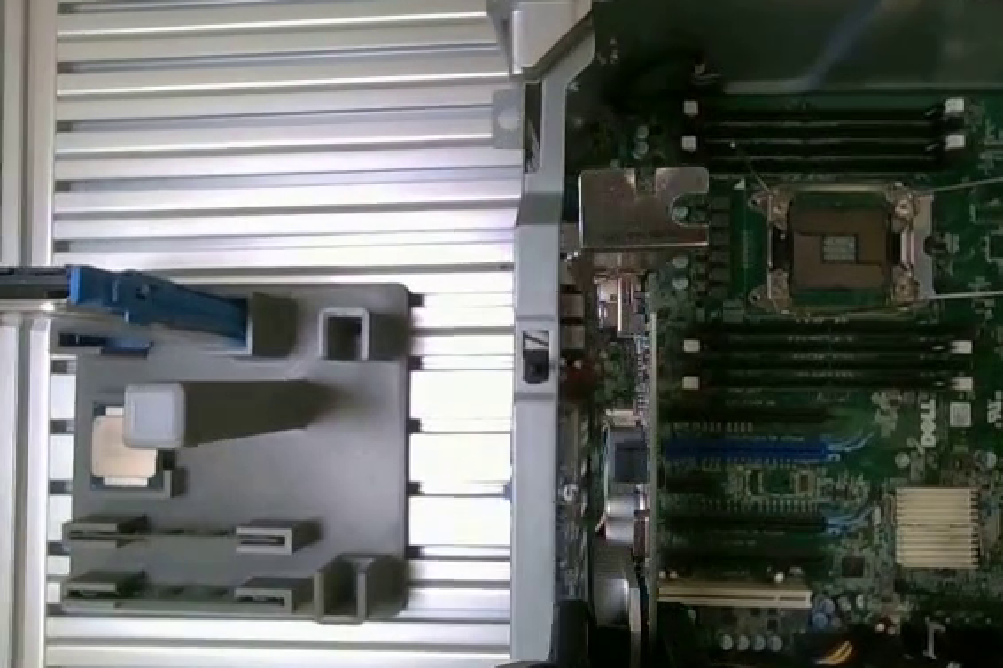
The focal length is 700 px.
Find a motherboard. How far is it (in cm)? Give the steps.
Pixel: (844, 351)
Edges: (830, 97), (866, 625)
Size in pixels = √((866 − 830)² + (625 − 97)²) = 529 px
Real size ≈ 30.6 cm
Distance = focal length × real size / size in pixels = 700 × 30.6 / 529 = 40.5 cm
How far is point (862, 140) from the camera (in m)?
0.402
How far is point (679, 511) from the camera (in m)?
0.405
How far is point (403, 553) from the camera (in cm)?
43.4
